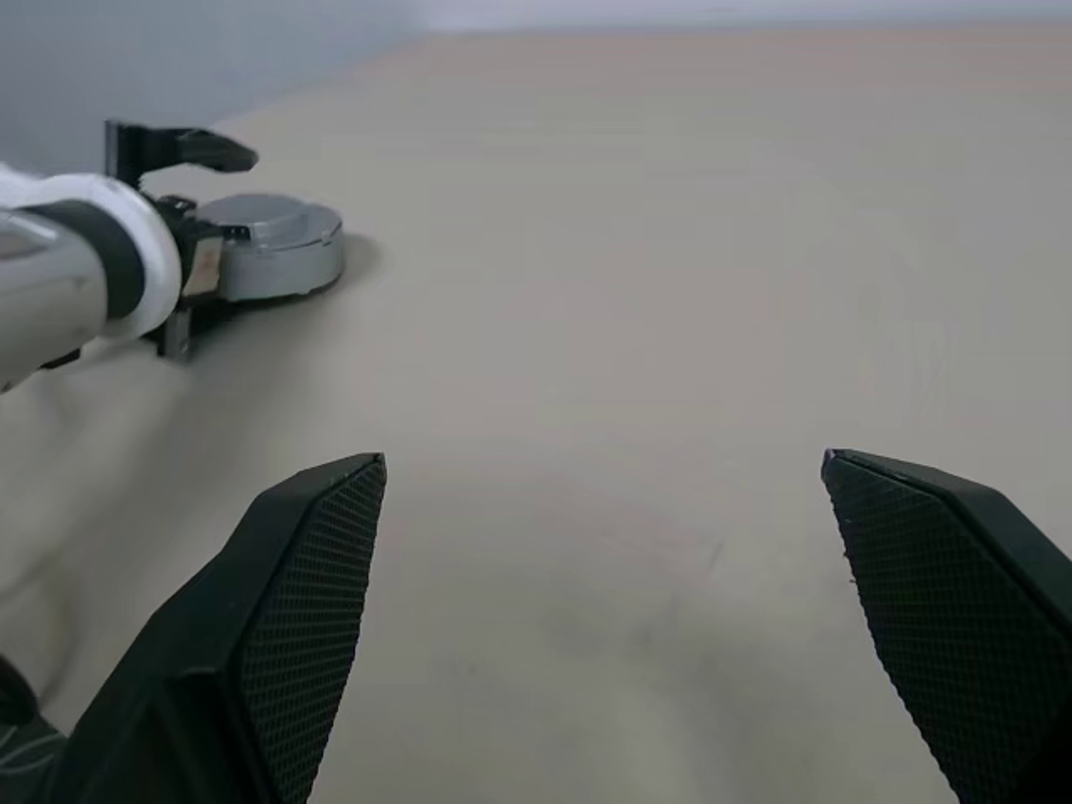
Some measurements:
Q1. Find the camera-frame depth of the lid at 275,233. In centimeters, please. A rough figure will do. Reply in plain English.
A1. From the viewpoint of this photo, the lid at 275,233 is 32 cm away.

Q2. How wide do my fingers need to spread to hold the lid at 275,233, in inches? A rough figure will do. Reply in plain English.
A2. The width across the lid at 275,233 works out to 2 in.

